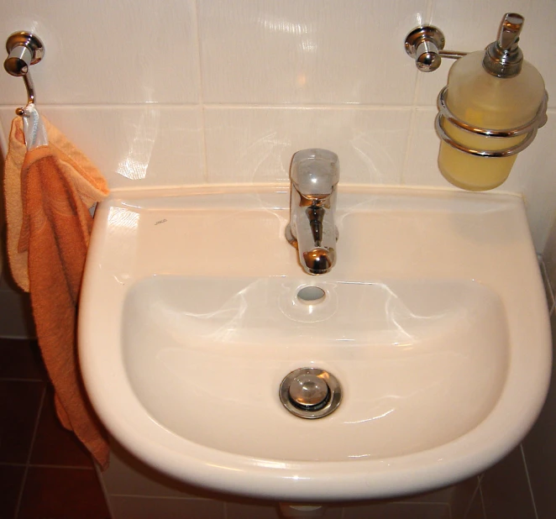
The white wall tile at pixel (304, 129) appears at a camera distance of 1.003 meters.
The orange towel appears at a camera distance of 1.043 meters.
The actual distance between the dispenser pump nozzle at pixel (506, 49) and the white wall tile at pixel (304, 129) is close to 0.234 meters.
Relative to the camera, the dispenser pump nozzle sits at a depth of 0.852 meters.
The z-distance from the camera to the chrome drain stopper is 0.989 meters.
Measured from the camera, the chrome dispenser holder at pixel (495, 65) is 0.866 meters away.
A straight line from the orange towel at pixel (55, 261) to pixel (97, 443) would be 0.272 meters long.
Relative to the camera, pixel (175, 126) sits at a depth of 1.001 meters.
